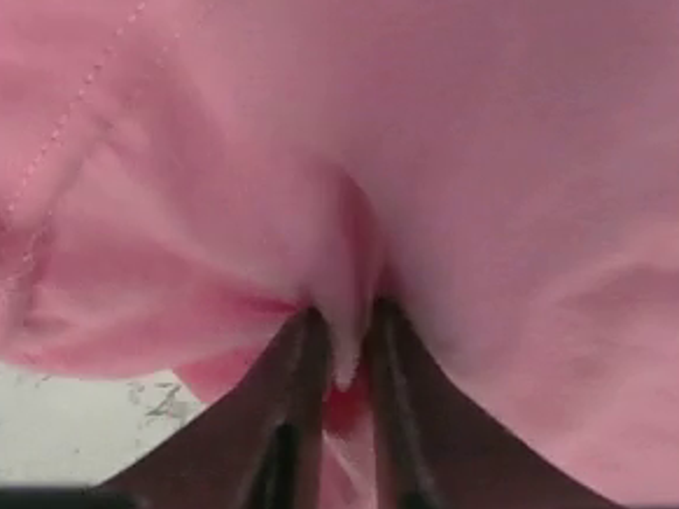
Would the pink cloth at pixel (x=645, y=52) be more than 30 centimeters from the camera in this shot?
no

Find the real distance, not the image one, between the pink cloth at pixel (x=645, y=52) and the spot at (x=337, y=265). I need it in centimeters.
Approximately 5.2 centimeters.

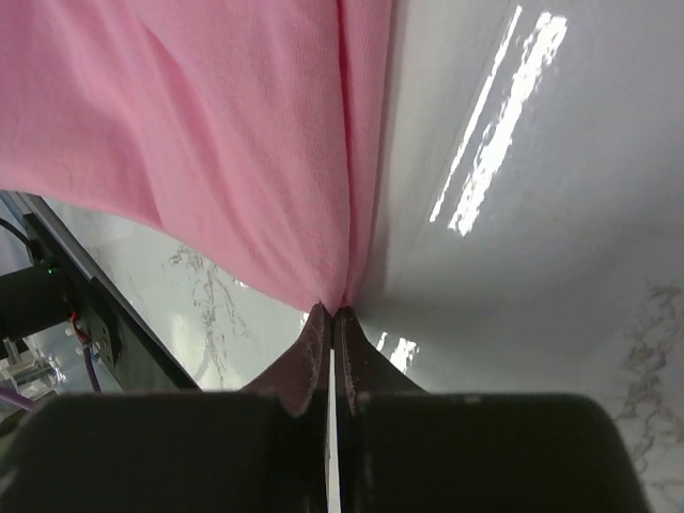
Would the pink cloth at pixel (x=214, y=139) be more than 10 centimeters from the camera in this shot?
yes

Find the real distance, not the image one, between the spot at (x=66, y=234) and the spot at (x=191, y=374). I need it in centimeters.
Approximately 21.9 centimeters.

